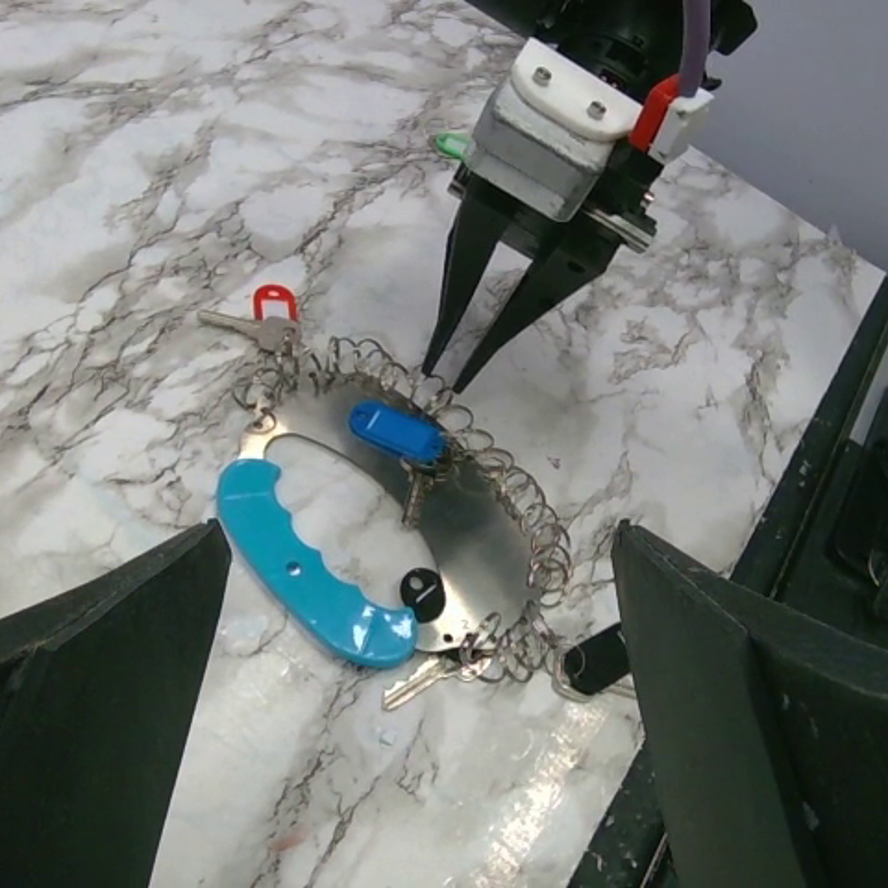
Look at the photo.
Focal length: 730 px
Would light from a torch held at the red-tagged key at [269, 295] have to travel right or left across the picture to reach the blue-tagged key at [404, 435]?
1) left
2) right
2

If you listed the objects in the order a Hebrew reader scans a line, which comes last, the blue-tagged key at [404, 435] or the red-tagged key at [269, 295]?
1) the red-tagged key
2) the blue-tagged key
1

